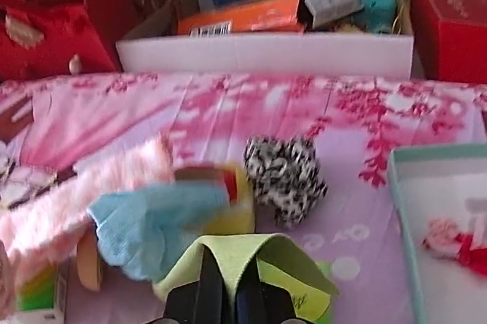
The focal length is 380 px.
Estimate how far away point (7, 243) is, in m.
0.213
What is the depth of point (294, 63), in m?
0.450
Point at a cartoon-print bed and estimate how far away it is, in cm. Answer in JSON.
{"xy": [106, 115], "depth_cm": 42.9}
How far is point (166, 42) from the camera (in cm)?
49.7
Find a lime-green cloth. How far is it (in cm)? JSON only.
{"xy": [238, 256], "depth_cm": 10.5}
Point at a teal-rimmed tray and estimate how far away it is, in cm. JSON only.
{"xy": [401, 213], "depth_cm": 22.1}
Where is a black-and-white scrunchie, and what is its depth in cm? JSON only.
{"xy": [285, 180], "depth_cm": 25.0}
